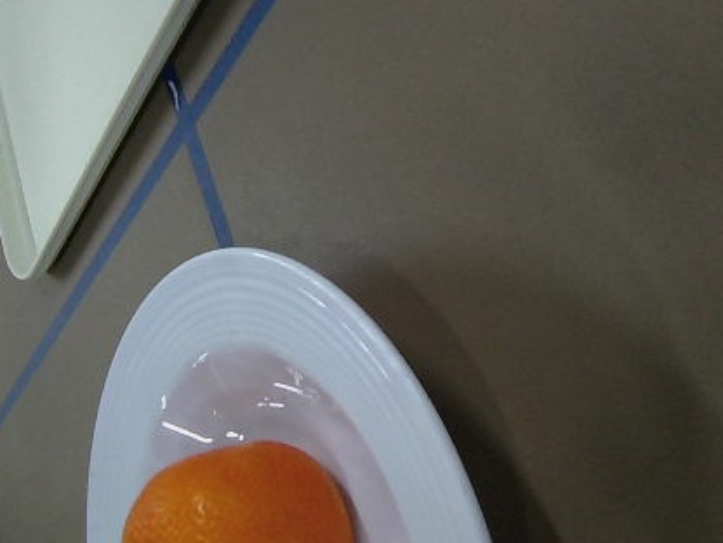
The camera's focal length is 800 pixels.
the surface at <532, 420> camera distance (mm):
203
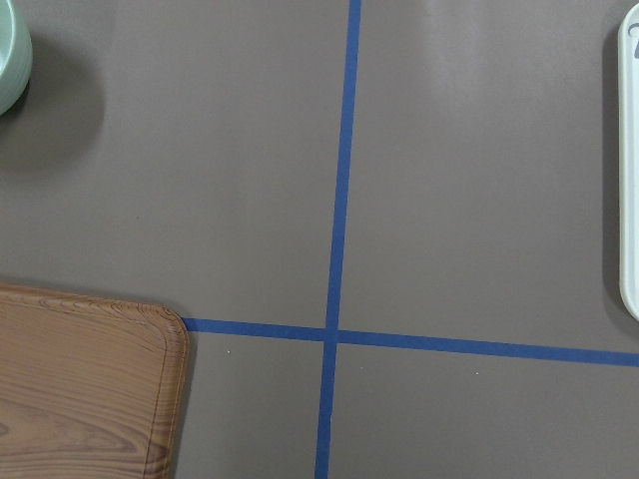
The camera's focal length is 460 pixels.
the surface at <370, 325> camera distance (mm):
360
